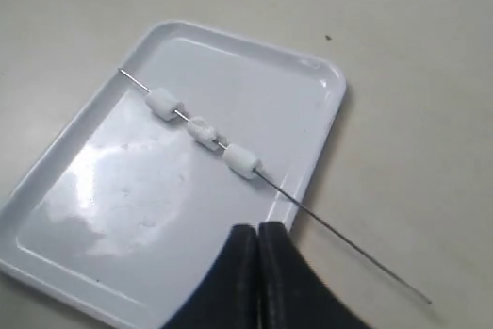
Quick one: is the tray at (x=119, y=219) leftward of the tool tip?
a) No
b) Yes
b) Yes
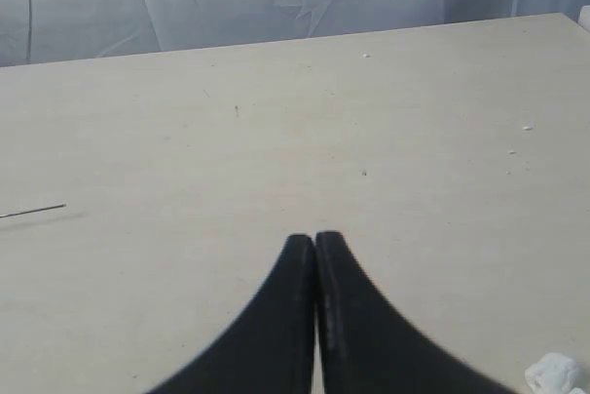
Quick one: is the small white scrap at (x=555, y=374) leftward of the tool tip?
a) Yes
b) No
b) No
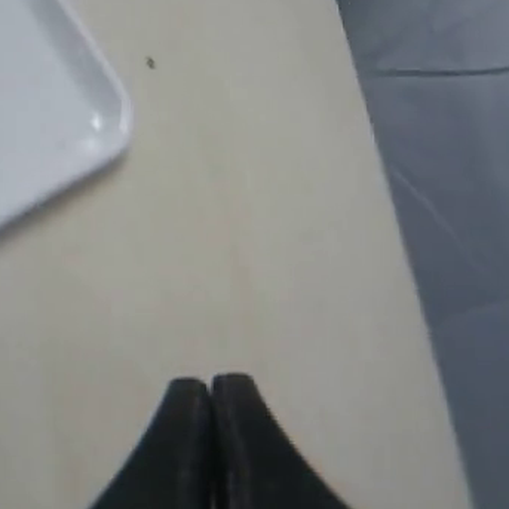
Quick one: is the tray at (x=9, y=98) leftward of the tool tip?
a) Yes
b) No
a) Yes
